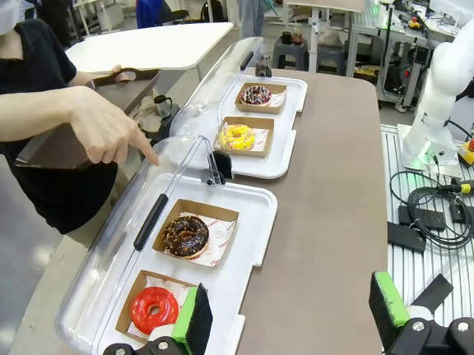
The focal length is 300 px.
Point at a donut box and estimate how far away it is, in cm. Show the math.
Location: (220, 219)
Endpoints: (162, 224), (230, 241)
Apparent size = sqrt((230 - 162)**2 + (241 - 224)**2) = 70 px
Physical size ~ 14.6 cm
Depth = focal length * physical size / apparent size = 300 * 14.6 / 70 = 62.6 cm
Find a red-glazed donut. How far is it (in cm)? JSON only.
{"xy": [152, 297], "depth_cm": 48.7}
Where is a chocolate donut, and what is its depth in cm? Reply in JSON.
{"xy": [185, 239], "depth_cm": 56.7}
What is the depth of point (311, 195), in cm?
66.8
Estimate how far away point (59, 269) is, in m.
1.495
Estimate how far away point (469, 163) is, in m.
0.886
